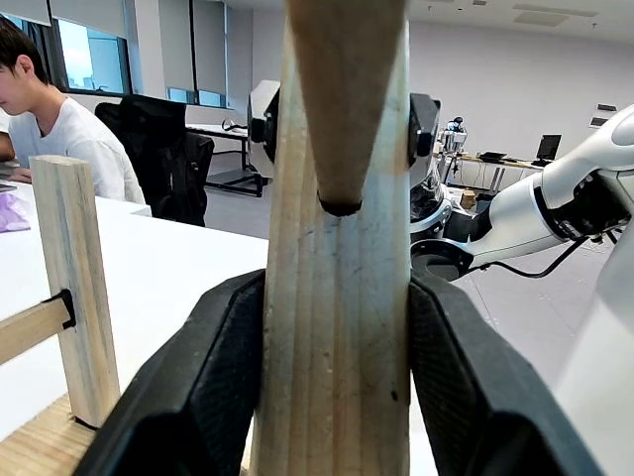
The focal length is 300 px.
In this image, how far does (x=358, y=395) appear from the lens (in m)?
0.078

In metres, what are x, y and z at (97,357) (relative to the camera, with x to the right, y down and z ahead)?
(-0.175, 0.079, 0.232)

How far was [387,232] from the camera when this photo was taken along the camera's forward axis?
84 millimetres

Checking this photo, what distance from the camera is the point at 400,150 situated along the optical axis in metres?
0.088

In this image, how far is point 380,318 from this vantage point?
8.0cm

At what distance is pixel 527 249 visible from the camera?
317mm

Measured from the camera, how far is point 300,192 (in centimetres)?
8.4

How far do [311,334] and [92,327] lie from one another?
0.224m

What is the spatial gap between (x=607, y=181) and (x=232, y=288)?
32.3cm

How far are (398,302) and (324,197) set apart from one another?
0.035 metres

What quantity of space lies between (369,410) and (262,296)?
0.136ft

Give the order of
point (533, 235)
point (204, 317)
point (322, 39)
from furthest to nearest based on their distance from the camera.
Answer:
point (533, 235) → point (204, 317) → point (322, 39)

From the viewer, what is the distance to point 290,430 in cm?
7.8

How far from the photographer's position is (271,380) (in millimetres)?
80

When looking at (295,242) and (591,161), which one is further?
(591,161)

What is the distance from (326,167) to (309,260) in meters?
0.028

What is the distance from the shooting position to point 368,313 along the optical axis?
8.1cm

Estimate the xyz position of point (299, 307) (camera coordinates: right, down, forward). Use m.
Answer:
(-0.007, 0.014, 0.081)

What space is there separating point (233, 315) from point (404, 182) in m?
0.060

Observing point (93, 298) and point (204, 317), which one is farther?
point (93, 298)

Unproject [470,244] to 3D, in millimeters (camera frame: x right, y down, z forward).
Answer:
(166, -13, 342)

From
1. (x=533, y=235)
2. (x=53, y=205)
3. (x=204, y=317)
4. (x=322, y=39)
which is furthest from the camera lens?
(x=533, y=235)
